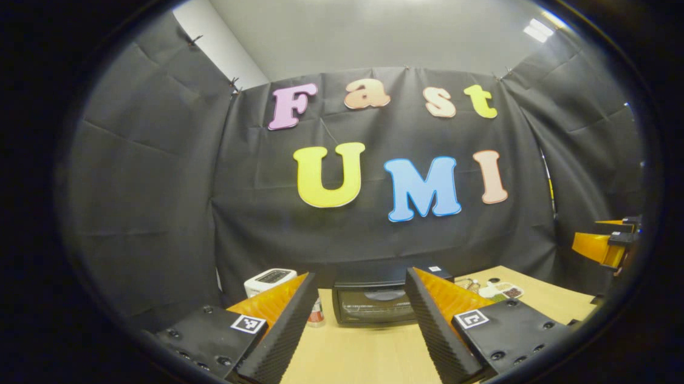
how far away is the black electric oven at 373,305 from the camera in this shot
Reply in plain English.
The distance between the lens and the black electric oven at 373,305 is 47.3cm.
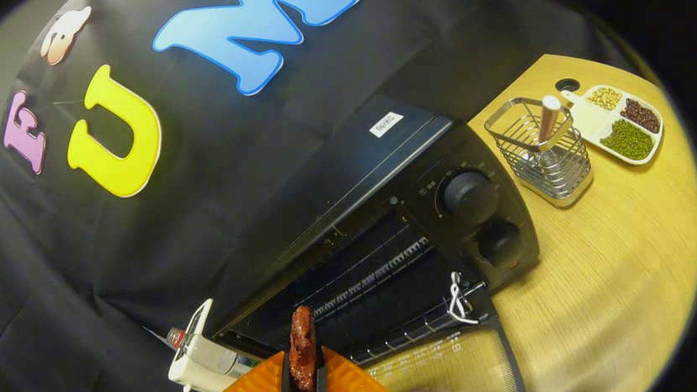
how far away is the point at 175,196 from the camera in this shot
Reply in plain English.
The distance between the lens and the point at 175,196 is 52.5cm.
